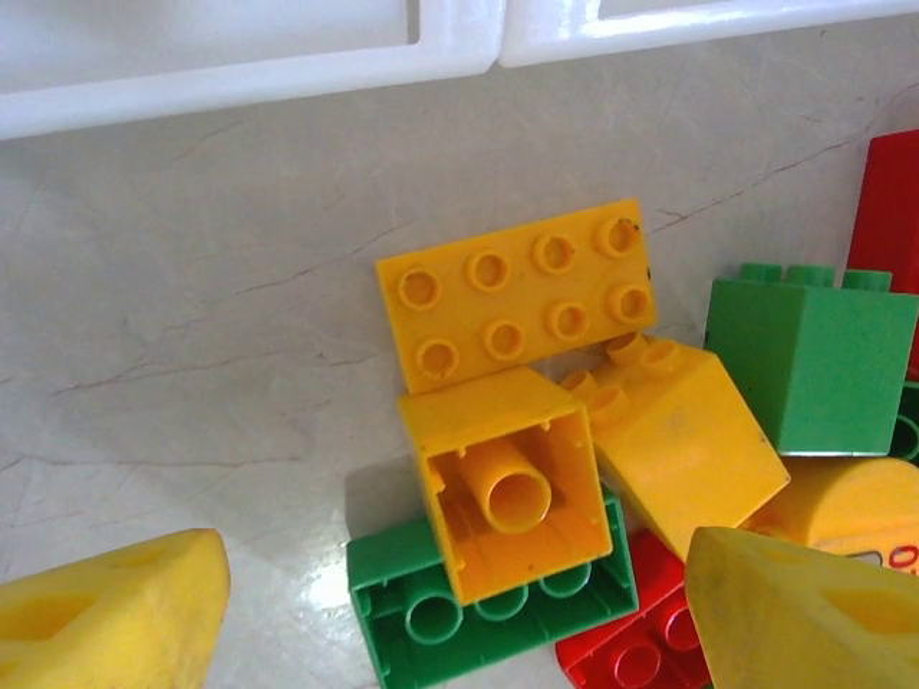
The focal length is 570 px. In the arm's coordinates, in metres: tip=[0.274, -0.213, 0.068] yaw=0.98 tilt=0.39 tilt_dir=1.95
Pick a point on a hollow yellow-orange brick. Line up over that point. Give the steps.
Hollow yellow-orange brick: pixel (504, 480)
Where the gripper would land: (442, 531)
Gap right in the picture ≈ 0.012 m
Gap up in the picture ≈ 0.008 m
Picture right, in the arm's axes = (cos(yaw), sin(yaw)) = (cos(0.98), sin(0.98)) = (0.557, 0.830)
Picture up, in the arm's axes = (-sin(yaw), cos(yaw)) = (-0.830, 0.557)
Move = gap right × picture right + gap up × picture up = 0.012 × (0.557, 0.830) + 0.008 × (-0.830, 0.557) = (0.000, 0.014) m
Target = tip + move = (0.274, -0.213) + (0.000, 0.014) = (0.274, -0.199) m
Distance to move = √(0.000² + 0.014²) = 0.014 m
Lined up before the move (within 0.02 m)? 0.014 < 0.02, so yes
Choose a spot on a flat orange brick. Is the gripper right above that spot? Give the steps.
Flat orange brick: pixel (517, 294)
Where the gripper would land: (442, 531)
Gap right in the picture ≈ 0.023 m
Gap up in the picture ≈ 0.042 m
Picture right, in the arm's axes = (cos(yaw), sin(yaw)) = (cos(0.98), sin(0.98)) = (0.557, 0.830)
Picture up, in the arm's axes = (-sin(yaw), cos(yaw)) = (-0.830, 0.557)
Move = gap right × picture right + gap up × picture up = 0.023 × (0.557, 0.830) + 0.042 × (-0.830, 0.557) = (-0.022, 0.042) m
Target = tip + move = (0.274, -0.213) + (-0.022, 0.042) = (0.252, -0.171) m
Distance to move = √((-0.022)² + 0.042²) = 0.047 m
Lined up (within 0.02 m)? 0.047 ≥ 0.02, so no
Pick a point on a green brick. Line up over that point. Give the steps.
Green brick: pixel (417, 625)
Where the gripper would land: (442, 531)
Gap right in the picture ≈ -0.003 m
Gap up in the picture ≈ -0.032 m
Picture right, in the arm's axes = (cos(yaw), sin(yaw)) = (cos(0.98), sin(0.98)) = (0.557, 0.830)
Picture up, in the arm's axes = (-sin(yaw), cos(yaw)) = (-0.830, 0.557)
Move = gap right × picture right + gap up × picture up = -0.003 × (0.557, 0.830) + (-0.032) × (-0.830, 0.557) = (0.025, -0.020) m
Target = tip + move = (0.274, -0.213) + (0.025, -0.020) = (0.299, -0.233) m
Distance to move = √(0.025² + (-0.020)²) = 0.032 m
Lined up before the move (within 0.02 m)? 0.032 ≥ 0.02, so no
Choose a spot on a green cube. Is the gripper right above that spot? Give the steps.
Green cube: pixel (812, 361)
Where the gripper would land: (442, 531)
Gap right in the picture ≈ 0.085 m
Gap up in the picture ≈ 0.027 m
Picture right, in the arm's axes = (cos(yaw), sin(yaw)) = (cos(0.98), sin(0.98)) = (0.557, 0.830)
Picture up, in the arm's axes = (-sin(yaw), cos(yaw)) = (-0.830, 0.557)
Move = gap right × picture right + gap up × picture up = 0.085 × (0.557, 0.830) + 0.027 × (-0.830, 0.557) = (0.025, 0.086) m
Target = tip + move = (0.274, -0.213) + (0.025, 0.086) = (0.299, -0.127) m
Distance to move = √(0.025² + 0.086²) = 0.090 m
Lined up (within 0.02 m)? 0.090 ≥ 0.02, so no
